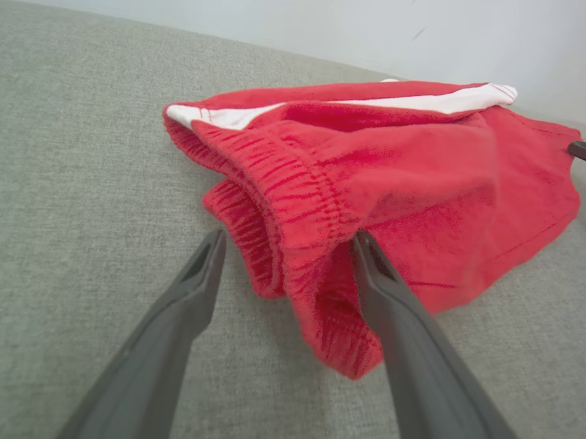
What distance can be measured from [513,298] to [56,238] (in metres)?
0.199

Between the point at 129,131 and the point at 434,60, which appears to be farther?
the point at 434,60

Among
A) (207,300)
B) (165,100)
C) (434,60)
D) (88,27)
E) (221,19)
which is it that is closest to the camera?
(207,300)

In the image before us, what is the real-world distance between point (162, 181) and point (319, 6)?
0.360 meters

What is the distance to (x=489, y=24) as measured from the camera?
1.423ft

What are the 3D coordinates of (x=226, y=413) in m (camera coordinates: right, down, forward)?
(-0.020, 0.058, 0.095)

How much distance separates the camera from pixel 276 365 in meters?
0.107

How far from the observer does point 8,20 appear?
0.173 metres

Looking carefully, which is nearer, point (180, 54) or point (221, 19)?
point (180, 54)

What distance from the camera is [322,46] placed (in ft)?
1.377

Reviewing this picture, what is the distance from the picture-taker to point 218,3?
35.5 centimetres

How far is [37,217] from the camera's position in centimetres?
10.9

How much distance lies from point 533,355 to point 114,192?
0.193 metres

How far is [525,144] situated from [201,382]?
0.864 ft

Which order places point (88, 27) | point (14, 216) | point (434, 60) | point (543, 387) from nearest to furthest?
point (14, 216)
point (543, 387)
point (88, 27)
point (434, 60)

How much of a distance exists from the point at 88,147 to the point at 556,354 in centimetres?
23.1

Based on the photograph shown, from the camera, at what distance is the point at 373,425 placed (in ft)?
0.348

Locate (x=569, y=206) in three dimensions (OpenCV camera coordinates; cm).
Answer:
(18.6, -0.8, 21.1)

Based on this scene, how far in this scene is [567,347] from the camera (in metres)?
0.151

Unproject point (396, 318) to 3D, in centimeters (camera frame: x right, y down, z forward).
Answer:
(2.3, 2.2, 7.3)

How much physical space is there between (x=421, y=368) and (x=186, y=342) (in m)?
0.051

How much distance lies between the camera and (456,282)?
5.45 inches

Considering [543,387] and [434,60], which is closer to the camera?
[543,387]
